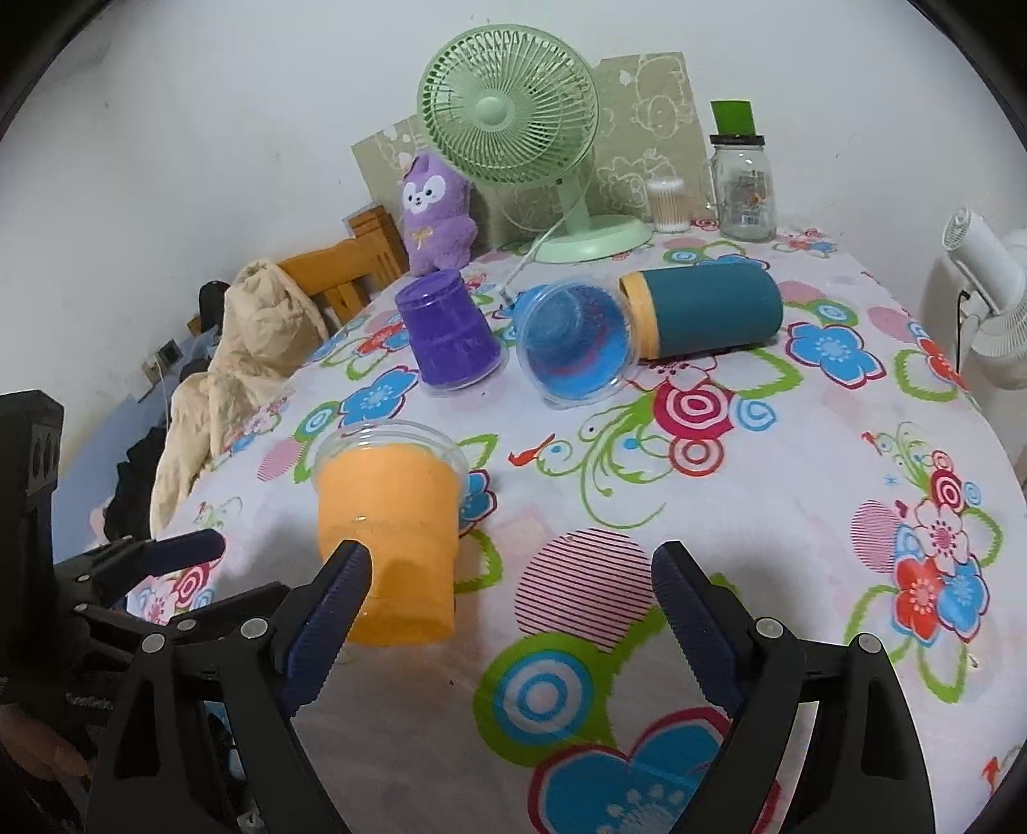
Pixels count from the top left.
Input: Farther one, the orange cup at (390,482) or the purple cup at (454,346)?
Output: the purple cup
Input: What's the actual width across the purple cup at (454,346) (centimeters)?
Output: 5.8 centimeters
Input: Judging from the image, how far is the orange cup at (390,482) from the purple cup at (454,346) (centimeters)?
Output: 15.3 centimeters
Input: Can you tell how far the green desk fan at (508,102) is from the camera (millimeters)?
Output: 300 millimeters
